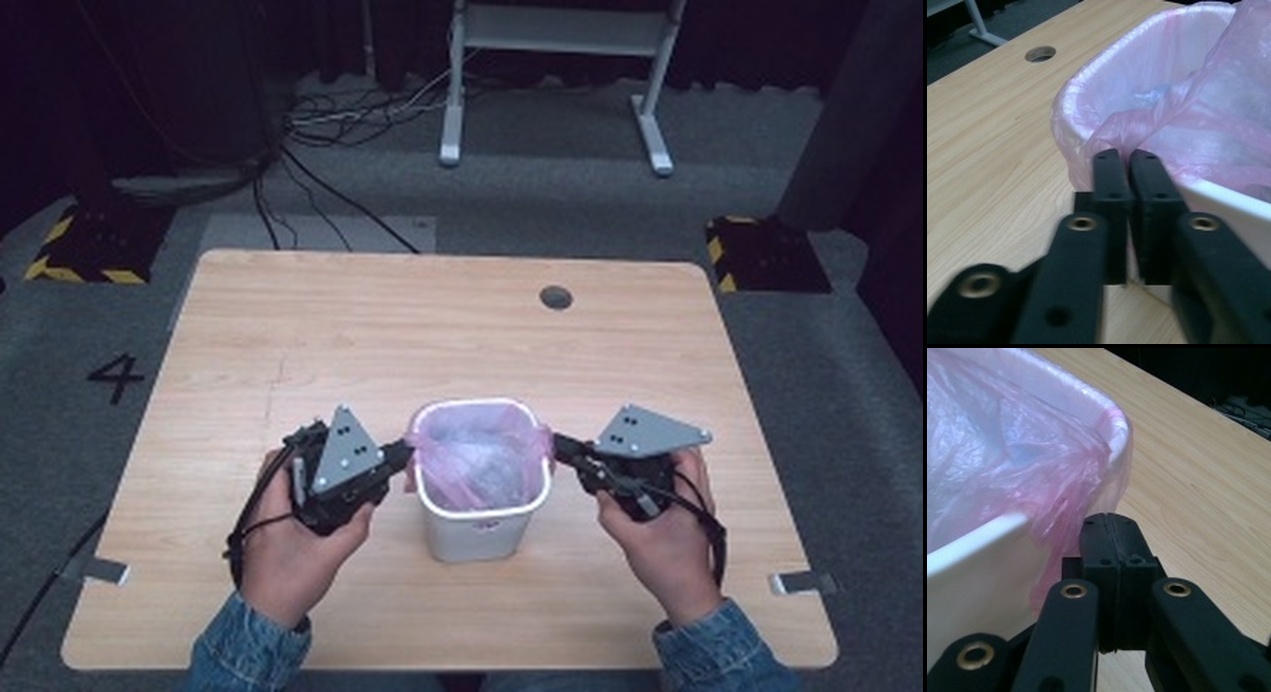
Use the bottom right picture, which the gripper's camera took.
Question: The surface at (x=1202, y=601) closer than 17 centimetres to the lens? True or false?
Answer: True

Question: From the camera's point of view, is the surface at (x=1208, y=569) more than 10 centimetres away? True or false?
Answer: True

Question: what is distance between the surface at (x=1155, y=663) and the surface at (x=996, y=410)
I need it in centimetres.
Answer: 12.9 centimetres

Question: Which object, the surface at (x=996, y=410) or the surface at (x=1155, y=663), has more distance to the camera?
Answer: The surface at (x=996, y=410)

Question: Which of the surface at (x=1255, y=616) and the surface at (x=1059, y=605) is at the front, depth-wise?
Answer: The surface at (x=1059, y=605)

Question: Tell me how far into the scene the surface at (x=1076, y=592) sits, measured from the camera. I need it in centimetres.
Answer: 7.2 centimetres

